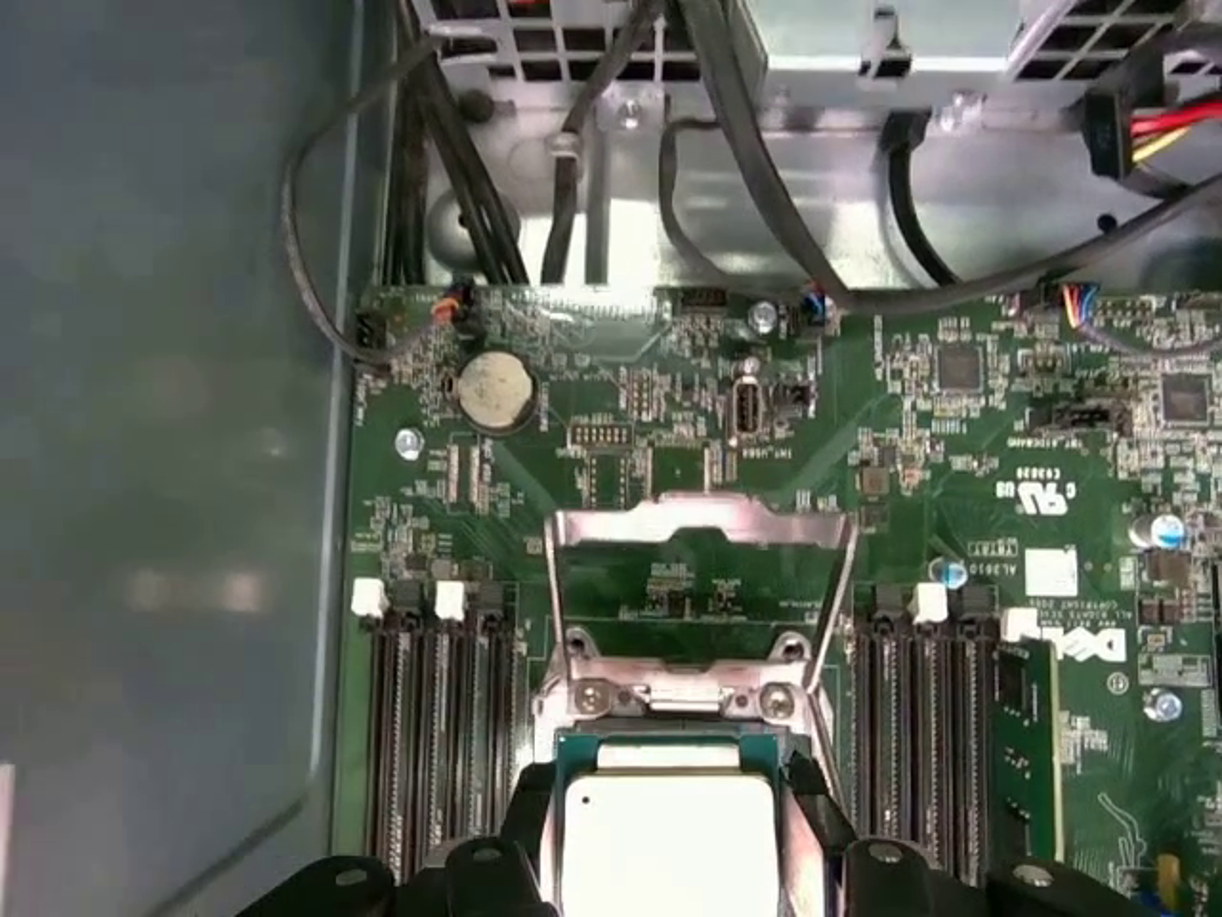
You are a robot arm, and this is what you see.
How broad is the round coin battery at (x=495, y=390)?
0.022 m
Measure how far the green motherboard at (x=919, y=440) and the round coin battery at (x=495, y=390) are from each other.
0.112 m
